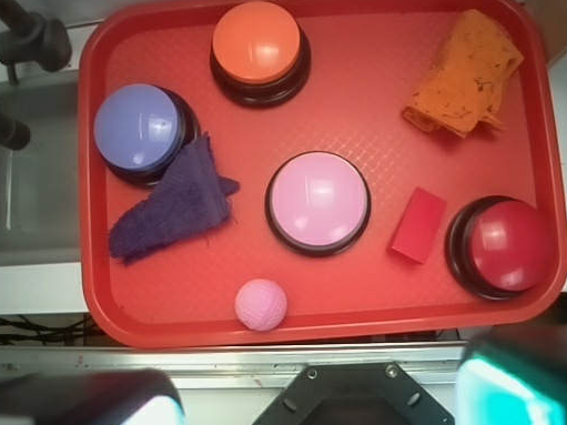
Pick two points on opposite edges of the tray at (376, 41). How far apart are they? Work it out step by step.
Real span ≈ 40.9 cm
Edge pixels: (80, 178), (556, 149)
Apparent span = √((556 - 80)² + (178 - 149)²) = 477 px
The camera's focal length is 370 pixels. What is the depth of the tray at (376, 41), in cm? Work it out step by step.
Distance from the camera = focal length × real span / apparent span = 370 × 40.9 / 477 = 31.7 cm
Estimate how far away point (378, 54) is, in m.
0.322
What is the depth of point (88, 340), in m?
0.311
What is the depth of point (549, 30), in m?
0.303
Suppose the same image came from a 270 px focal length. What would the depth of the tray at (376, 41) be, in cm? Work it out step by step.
Distance from the camera = focal length × real span / apparent span = 270 × 40.9 / 477 = 23.2 cm
